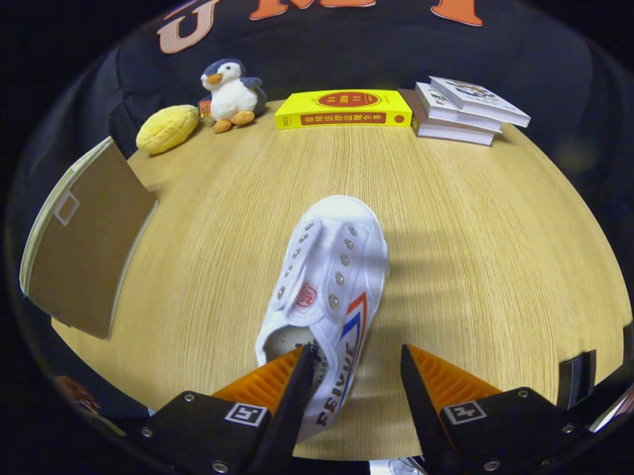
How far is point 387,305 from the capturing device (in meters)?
0.200

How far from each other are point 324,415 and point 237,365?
0.376ft

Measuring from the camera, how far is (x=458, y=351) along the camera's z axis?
159 millimetres

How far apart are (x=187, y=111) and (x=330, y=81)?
0.421 metres

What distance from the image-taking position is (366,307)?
0.165 metres

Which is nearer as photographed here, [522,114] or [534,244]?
[534,244]

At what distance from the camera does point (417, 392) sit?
0.280ft

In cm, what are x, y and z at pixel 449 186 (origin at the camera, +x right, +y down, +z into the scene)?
(17.2, -8.1, 28.1)

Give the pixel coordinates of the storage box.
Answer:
(87,236)

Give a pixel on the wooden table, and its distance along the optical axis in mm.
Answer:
[480,273], 200 mm

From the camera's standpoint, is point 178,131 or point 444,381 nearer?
point 444,381

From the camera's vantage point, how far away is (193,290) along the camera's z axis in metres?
0.245

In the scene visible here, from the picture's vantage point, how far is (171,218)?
1.088ft

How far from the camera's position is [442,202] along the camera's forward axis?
264 millimetres

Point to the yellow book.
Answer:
(344,109)

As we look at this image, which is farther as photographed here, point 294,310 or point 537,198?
point 537,198

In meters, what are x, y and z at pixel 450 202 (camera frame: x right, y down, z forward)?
(0.163, -0.053, 0.263)

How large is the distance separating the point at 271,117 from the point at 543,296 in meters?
0.634

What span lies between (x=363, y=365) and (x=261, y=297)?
0.393 feet

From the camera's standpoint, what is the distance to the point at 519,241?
0.212 m

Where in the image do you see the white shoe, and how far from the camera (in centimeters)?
[329, 273], 15.7 centimeters
